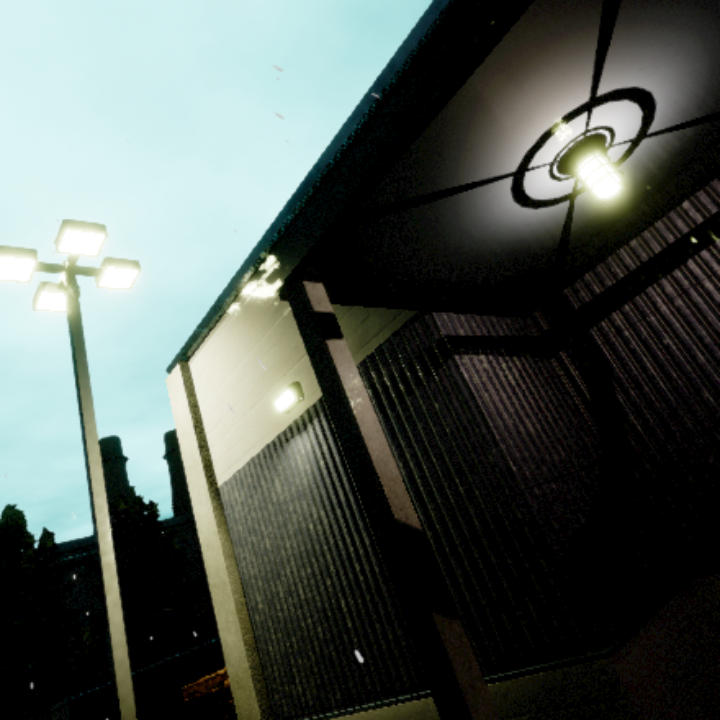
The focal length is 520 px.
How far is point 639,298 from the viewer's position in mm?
6078

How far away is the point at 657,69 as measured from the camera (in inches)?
138

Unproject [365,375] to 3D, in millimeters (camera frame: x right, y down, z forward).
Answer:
(60, 173, 6564)

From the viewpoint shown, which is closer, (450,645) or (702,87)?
(450,645)

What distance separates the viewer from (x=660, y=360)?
596 cm

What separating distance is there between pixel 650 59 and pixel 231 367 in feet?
24.0

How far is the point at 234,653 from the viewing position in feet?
27.9

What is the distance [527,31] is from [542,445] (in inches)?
160

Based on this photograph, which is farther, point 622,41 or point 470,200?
point 470,200

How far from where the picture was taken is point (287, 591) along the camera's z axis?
7.83 m

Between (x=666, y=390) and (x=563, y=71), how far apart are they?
407 cm

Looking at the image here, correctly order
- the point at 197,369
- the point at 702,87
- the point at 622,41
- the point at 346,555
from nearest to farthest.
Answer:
1. the point at 622,41
2. the point at 702,87
3. the point at 346,555
4. the point at 197,369

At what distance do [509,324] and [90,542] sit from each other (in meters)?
51.4

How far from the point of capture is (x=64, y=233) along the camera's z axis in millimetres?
8676

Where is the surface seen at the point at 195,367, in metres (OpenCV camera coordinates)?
(-3.14, 0.11, 9.98)

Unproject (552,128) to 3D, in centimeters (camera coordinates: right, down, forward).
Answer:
(140, -169, 367)

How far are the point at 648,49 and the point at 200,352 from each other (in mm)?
8411

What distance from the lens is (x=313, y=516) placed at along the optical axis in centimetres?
737

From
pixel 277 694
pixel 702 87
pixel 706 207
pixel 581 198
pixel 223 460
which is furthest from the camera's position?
pixel 223 460

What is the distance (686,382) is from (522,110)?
3.92m

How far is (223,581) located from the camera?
878cm

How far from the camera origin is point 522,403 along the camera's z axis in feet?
19.3
